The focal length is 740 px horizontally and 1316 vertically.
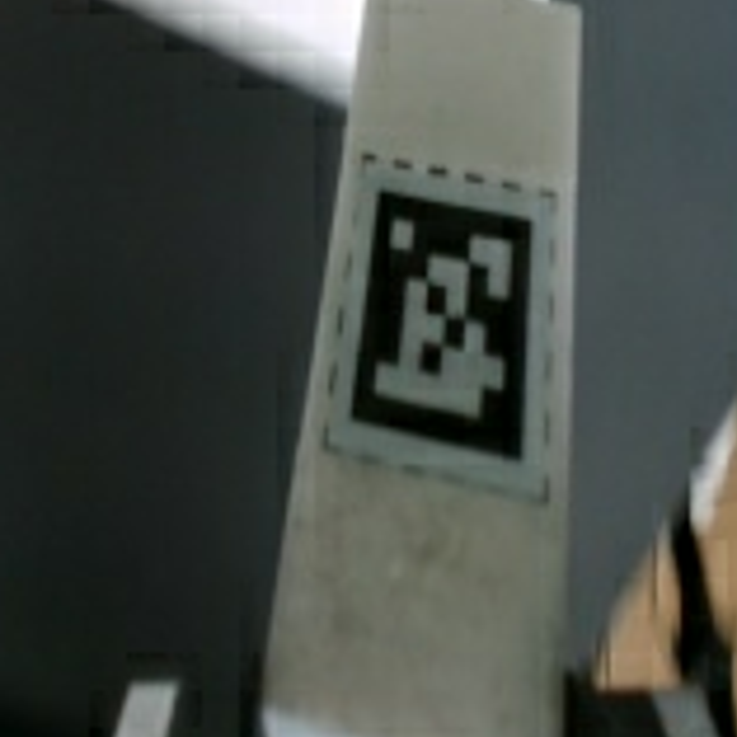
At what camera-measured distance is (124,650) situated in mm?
404

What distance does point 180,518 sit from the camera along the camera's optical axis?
1.187ft

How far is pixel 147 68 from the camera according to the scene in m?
0.27

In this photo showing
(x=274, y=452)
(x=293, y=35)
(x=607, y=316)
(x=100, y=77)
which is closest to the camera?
(x=293, y=35)

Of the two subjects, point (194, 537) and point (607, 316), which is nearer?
point (607, 316)

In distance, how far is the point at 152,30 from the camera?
0.26 metres

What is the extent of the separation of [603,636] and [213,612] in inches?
8.04

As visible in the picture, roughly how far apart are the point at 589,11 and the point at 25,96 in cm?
20.4

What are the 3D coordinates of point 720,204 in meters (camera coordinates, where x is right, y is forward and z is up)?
(0.135, 0.286, 0.036)

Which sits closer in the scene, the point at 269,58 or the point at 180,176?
the point at 269,58

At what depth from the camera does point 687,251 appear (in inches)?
11.62

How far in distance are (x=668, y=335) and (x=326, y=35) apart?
0.555 feet

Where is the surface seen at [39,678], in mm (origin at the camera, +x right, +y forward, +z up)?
(-184, 416, -97)

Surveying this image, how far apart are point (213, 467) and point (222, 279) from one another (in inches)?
2.56

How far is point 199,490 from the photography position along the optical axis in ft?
1.16

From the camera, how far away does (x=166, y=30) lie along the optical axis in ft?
0.86

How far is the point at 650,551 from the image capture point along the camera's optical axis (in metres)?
0.36

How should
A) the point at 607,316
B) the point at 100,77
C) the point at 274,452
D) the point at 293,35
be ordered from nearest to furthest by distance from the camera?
1. the point at 293,35
2. the point at 100,77
3. the point at 607,316
4. the point at 274,452

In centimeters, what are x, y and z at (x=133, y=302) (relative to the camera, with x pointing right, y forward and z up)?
(-9.8, 31.0, 1.6)

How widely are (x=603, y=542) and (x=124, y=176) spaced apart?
24.0 centimetres

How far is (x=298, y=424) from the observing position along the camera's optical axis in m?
0.34

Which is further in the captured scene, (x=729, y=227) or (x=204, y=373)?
(x=204, y=373)

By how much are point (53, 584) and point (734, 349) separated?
1.084ft
